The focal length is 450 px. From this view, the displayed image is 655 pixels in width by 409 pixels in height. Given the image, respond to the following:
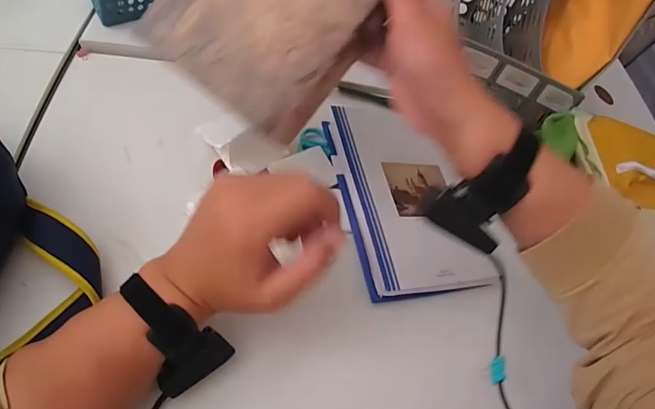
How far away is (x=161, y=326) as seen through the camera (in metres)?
0.305

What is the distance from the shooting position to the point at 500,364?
15.34 inches

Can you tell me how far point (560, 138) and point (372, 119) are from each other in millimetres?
273

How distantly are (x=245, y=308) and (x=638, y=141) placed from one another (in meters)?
0.593

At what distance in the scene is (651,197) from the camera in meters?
0.503

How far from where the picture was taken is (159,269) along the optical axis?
12.96 inches

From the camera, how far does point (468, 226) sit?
1.137ft

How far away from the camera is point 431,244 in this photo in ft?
1.583

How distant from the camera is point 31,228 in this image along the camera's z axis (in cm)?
37.5

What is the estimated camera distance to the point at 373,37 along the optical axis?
0.353 m

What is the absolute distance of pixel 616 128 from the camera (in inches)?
21.97

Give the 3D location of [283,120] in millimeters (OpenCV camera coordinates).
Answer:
(-34, -65, 341)

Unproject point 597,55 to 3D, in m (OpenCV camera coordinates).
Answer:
(0.414, -0.215, 0.566)

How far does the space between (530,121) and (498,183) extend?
16.03 inches

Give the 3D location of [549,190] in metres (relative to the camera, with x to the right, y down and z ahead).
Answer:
(0.166, -0.008, 0.306)
